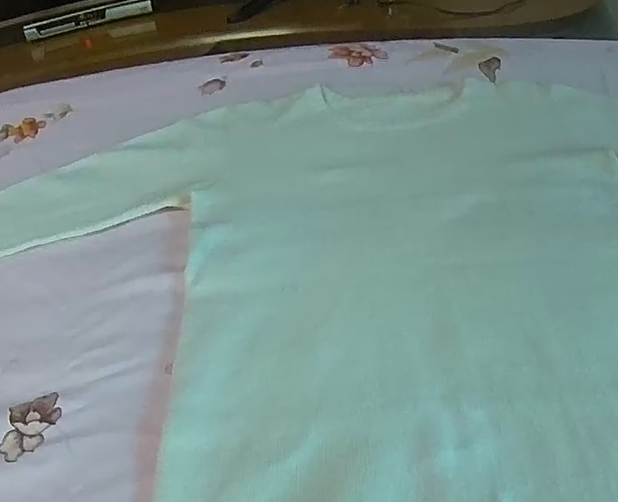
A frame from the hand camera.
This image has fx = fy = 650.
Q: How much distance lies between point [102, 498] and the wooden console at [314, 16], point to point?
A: ~933 millimetres.
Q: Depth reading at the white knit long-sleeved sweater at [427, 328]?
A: ~398 millimetres.
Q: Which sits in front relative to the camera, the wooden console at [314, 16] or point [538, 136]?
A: Point [538, 136].
